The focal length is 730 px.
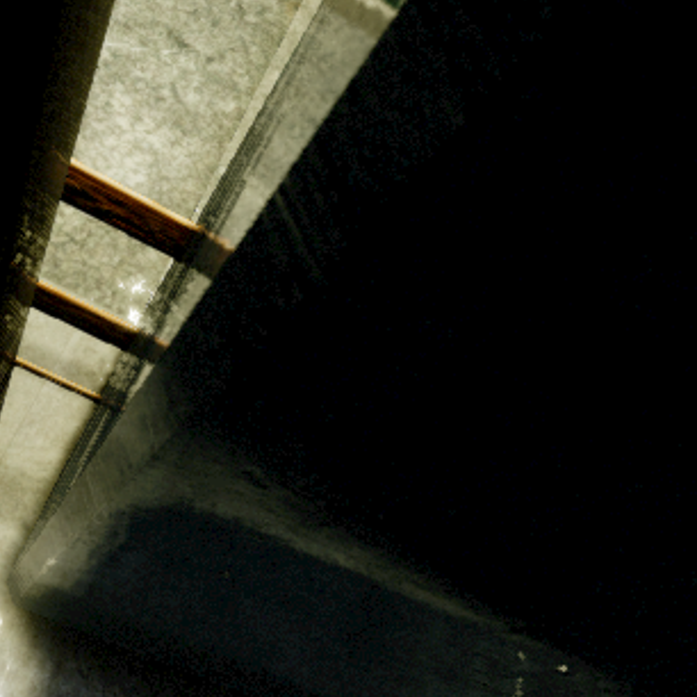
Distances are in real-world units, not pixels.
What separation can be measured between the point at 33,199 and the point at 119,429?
1.03 feet

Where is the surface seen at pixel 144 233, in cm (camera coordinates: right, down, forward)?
(-46, -26, 159)

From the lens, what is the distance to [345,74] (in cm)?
45

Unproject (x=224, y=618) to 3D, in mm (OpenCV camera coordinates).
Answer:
(-252, 528, 1484)

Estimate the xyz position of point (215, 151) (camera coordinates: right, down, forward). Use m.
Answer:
(-0.63, -0.93, 3.29)

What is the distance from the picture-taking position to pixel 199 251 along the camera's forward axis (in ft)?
3.44

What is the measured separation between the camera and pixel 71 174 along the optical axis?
1.48m

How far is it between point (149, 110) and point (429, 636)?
275 cm

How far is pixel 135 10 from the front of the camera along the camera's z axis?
3.40 metres

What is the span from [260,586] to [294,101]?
0.79 meters

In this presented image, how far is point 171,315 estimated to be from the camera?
908 millimetres

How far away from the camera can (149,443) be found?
84 centimetres

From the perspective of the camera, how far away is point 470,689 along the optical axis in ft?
4.63

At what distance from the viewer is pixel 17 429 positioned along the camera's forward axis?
2301 mm

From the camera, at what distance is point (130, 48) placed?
329 centimetres
